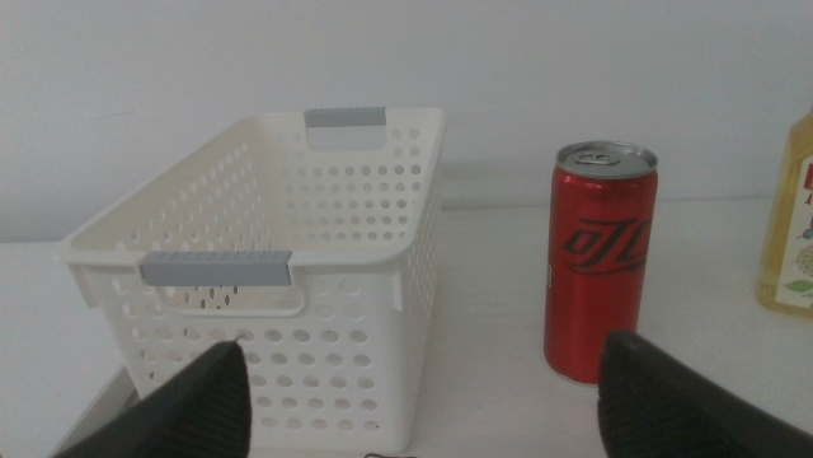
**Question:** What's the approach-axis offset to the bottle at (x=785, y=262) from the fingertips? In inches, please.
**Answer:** 10.4 inches

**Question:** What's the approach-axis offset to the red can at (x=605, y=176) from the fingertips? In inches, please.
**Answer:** 7.5 inches

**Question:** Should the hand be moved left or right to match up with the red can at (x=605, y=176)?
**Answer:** Right

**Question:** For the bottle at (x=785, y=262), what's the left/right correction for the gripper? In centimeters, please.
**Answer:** Right 26.3 centimeters

